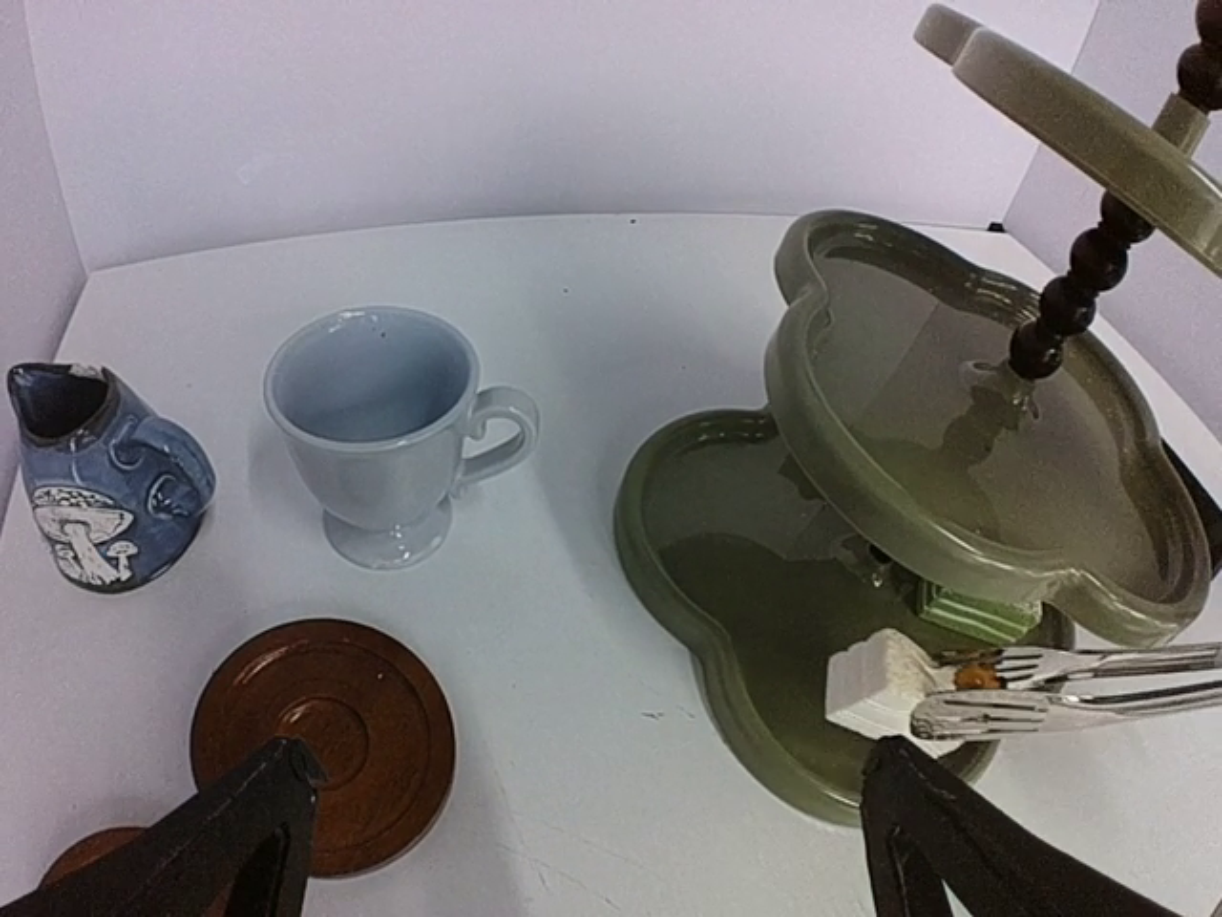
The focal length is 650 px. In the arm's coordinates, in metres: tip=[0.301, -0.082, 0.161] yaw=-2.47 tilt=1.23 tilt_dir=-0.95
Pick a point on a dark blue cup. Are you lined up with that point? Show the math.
Dark blue cup: at (121, 482)
Spot straight below the gripper: (525, 888)
Offset right in the image ≈ -0.191 m
Offset up in the image ≈ 0.123 m
Image right, in the arm's axes = (cos(yaw), sin(yaw)) = (cos(-2.47), sin(-2.47)) = (-0.783, -0.622)
Image up, in the arm's axes = (-sin(yaw), cos(yaw)) = (0.622, -0.783)
Move = offset right × image right + offset up × image up = -0.191 × (-0.783, -0.622) + 0.123 × (0.622, -0.783) = (0.226, 0.022) m
Goal = tip + move = (0.301, -0.082) + (0.226, 0.022) = (0.527, -0.060) m
Length of the move = √(0.226² + 0.022²) = 0.227 m
Lined up (within 0.02 m)? 0.227 ≥ 0.02, so no
